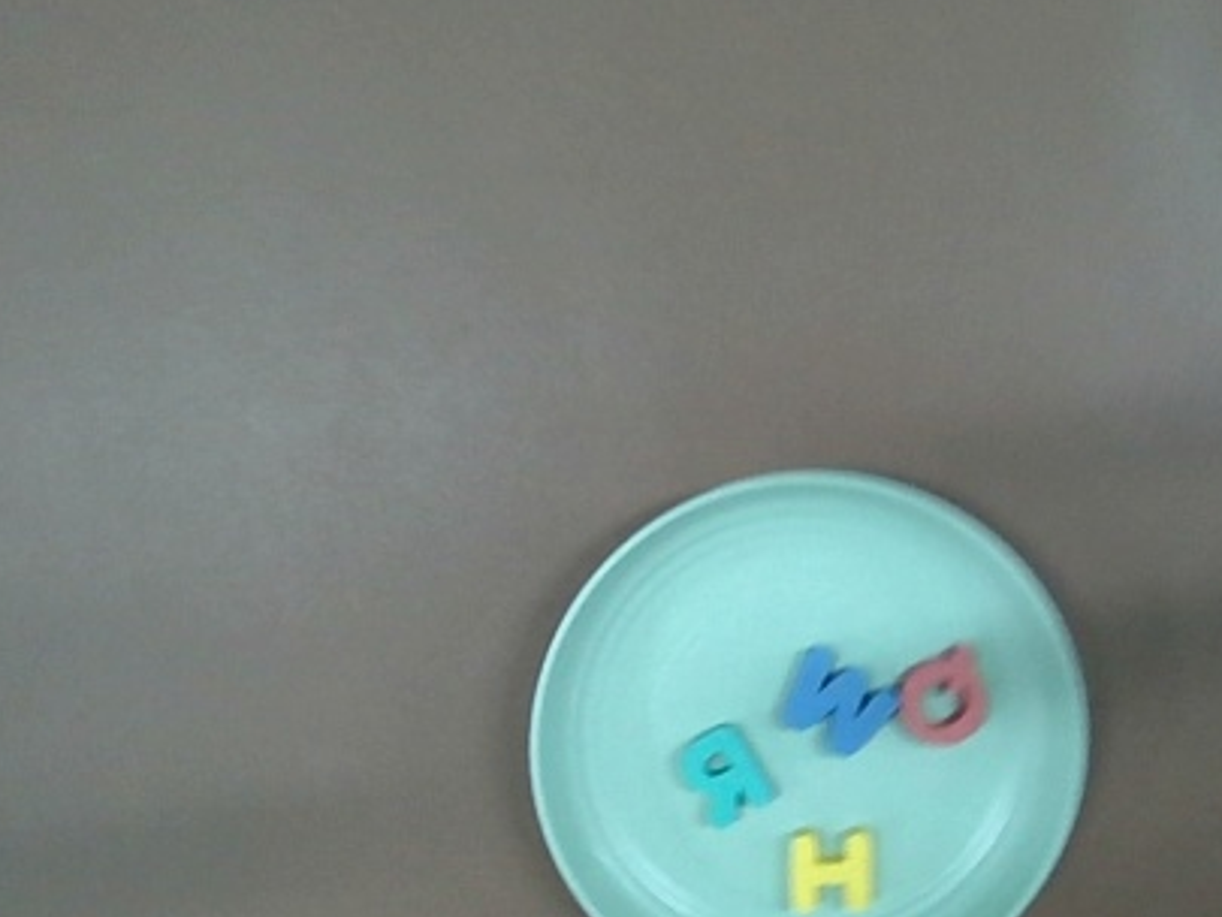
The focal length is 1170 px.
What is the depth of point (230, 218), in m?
0.412
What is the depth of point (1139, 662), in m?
0.450
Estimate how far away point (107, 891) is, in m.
0.445
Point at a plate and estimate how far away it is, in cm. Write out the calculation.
Pixel: (810, 713)
Edges: (532, 742), (1087, 742)
Size in the image = 1087 − 532 = 555 px
Real size ≈ 20.1 cm
Distance = focal length × real size ÷ size in the image = 1170 × 20.1 ÷ 555 = 42.4 cm
